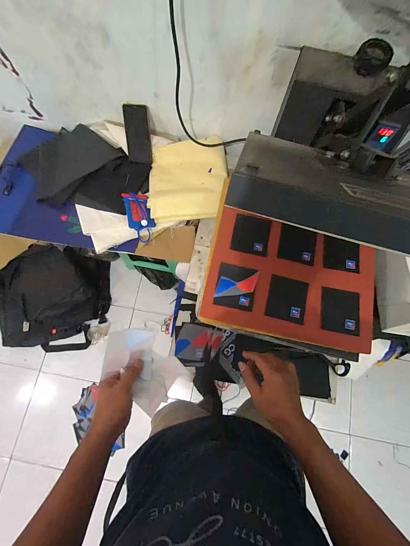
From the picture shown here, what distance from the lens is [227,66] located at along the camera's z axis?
55.9cm

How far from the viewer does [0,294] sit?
1.228 metres

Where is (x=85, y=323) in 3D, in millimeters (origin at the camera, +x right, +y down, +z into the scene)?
(-637, 268, 1230)

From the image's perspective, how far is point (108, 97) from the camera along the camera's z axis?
2.270 feet

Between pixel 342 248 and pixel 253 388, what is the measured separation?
0.394 meters

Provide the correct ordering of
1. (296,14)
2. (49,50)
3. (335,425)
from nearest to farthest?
(296,14) < (49,50) < (335,425)

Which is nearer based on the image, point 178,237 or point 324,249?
point 324,249

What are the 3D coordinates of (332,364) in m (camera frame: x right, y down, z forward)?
(0.346, 0.248, 0.625)

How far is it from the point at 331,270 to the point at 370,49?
431 mm

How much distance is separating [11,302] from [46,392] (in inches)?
19.62

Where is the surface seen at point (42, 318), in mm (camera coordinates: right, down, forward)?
(-837, 233, 1191)

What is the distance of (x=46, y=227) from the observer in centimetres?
92.3

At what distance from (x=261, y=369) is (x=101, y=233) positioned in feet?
1.898

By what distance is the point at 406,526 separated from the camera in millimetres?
1052

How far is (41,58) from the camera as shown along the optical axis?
61.0cm

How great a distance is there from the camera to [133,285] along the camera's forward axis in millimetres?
1292

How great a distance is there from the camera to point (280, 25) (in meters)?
0.469

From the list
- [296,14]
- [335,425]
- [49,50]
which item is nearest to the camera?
[296,14]

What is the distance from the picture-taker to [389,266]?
0.597 metres

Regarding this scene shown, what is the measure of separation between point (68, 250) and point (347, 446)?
1702 mm

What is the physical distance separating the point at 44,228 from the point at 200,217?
66.3 centimetres

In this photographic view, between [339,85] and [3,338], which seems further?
[3,338]

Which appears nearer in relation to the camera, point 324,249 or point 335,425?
point 324,249
